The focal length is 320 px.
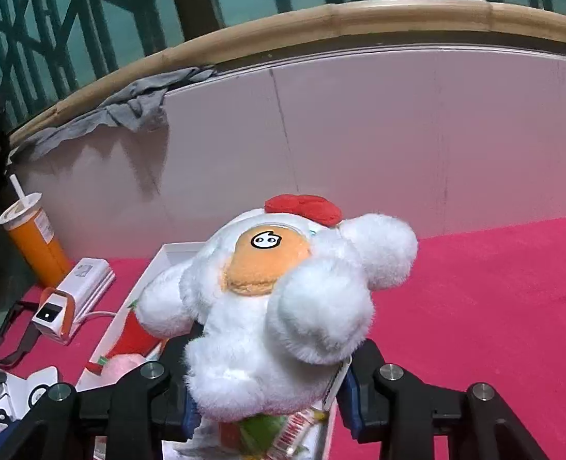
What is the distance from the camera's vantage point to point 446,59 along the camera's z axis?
287 millimetres

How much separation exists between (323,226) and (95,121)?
1.352 feet

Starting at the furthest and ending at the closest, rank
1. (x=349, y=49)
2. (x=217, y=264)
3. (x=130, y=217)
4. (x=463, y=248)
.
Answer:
(x=130, y=217), (x=463, y=248), (x=349, y=49), (x=217, y=264)

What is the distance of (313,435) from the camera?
0.756 ft

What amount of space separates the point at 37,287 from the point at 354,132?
1.988 feet

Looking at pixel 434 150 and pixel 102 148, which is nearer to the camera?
pixel 434 150

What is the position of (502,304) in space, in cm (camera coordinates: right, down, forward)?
(24.7, 8.3, 28.9)

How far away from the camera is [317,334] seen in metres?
0.068

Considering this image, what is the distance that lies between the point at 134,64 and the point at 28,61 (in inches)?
19.94

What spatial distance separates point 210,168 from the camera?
399mm

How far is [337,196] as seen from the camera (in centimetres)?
40.2

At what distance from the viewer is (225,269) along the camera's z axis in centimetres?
9.5

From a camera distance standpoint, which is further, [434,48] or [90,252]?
[90,252]

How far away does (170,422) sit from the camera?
6.3 centimetres

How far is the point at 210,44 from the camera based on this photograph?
1.090 feet

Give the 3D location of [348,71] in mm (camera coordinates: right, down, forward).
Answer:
(73, -174, 314)

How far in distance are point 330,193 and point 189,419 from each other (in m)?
0.356
